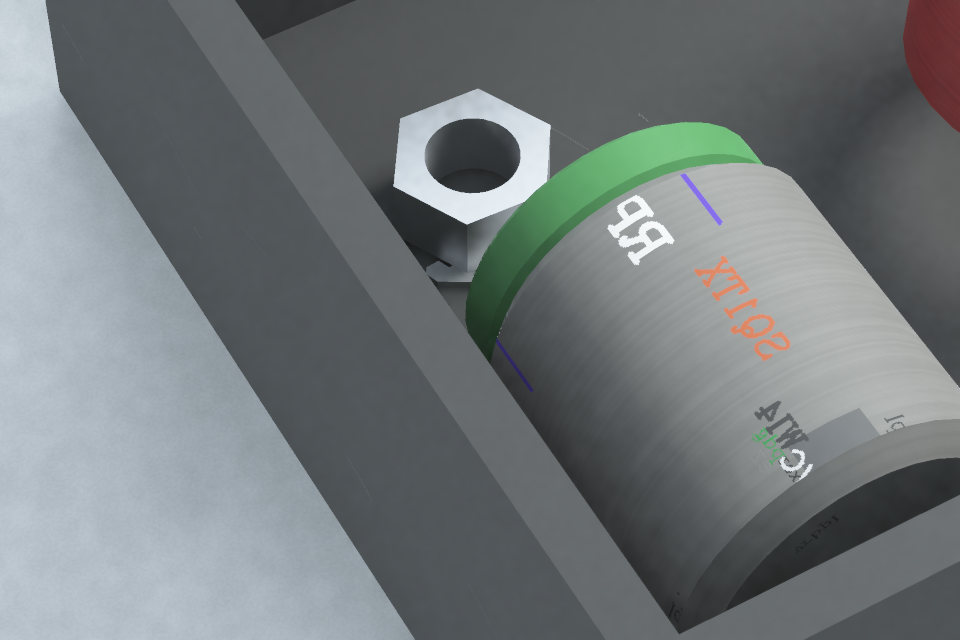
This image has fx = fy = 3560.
[INFO] more distant: the jar at pixel 712,367 or the nut at pixel 462,145: the nut
[INFO] line length the jar at pixel 712,367 to the spot at pixel 894,330: 4.6 centimeters
[INFO] depth at the spot at pixel 783,477: 76.7 centimeters
[INFO] closer to viewer the spot at pixel 894,330 vs the spot at pixel 384,145: the spot at pixel 894,330
[INFO] Euclidean the spot at pixel 373,162–the nut at pixel 462,145: 2.7 centimeters
[INFO] Distance (the spot at pixel 794,561, the spot at pixel 199,364): 18.6 centimeters
[INFO] the spot at pixel 373,162 depth: 93.0 centimeters
